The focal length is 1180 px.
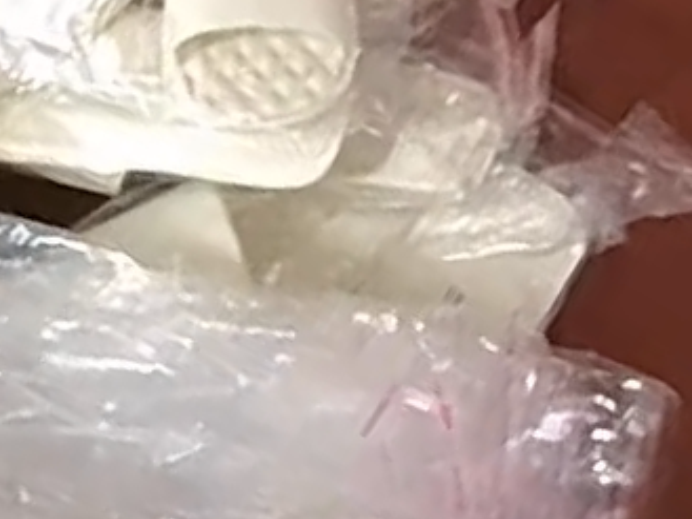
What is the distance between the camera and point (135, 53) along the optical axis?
2.039 feet

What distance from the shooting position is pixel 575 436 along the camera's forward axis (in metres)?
0.53

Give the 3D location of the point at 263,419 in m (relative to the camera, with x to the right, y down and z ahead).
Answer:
(-0.038, 0.073, 0.538)

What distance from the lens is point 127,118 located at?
0.59 m

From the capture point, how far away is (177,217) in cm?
60.1

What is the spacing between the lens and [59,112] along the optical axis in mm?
600

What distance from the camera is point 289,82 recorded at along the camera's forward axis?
590 mm

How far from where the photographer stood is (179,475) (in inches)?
21.87

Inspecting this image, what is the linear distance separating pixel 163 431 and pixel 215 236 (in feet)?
0.36

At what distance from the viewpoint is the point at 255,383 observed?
53.0 centimetres

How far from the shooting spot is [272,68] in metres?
0.60

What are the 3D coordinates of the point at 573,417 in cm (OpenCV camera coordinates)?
(10.1, 7.0, 52.3)

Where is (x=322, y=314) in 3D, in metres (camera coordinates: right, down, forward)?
(-0.010, 0.024, 0.522)
